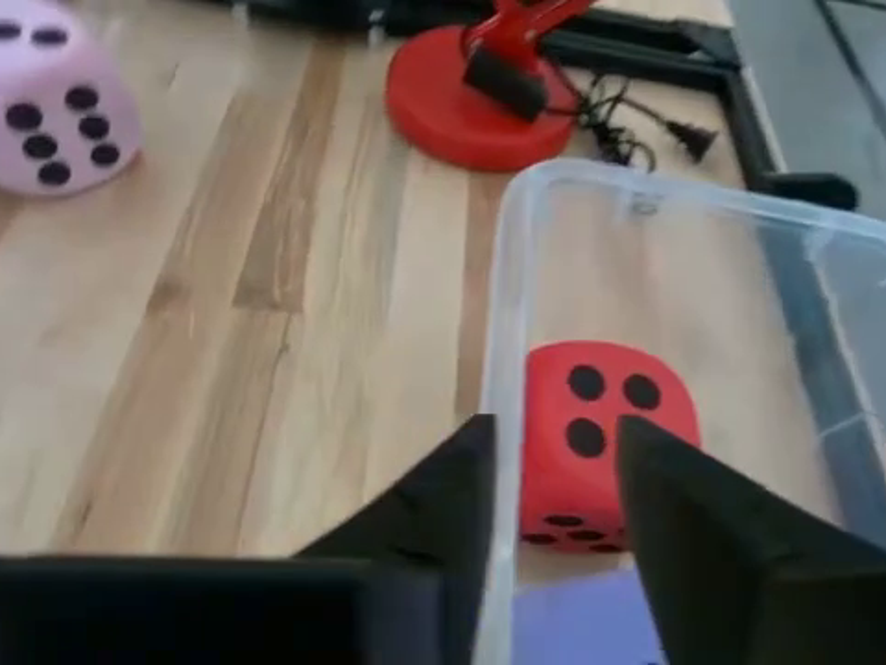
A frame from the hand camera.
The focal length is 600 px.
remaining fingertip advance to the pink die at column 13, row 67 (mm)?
233
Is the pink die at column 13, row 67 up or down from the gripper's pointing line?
up
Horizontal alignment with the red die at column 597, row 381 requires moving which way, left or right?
right
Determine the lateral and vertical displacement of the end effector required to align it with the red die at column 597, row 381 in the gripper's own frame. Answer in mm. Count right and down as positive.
[30, 54]
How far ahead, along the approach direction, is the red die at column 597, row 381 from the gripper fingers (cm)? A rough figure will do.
14
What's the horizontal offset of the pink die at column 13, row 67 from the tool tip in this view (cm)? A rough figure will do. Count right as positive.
-26
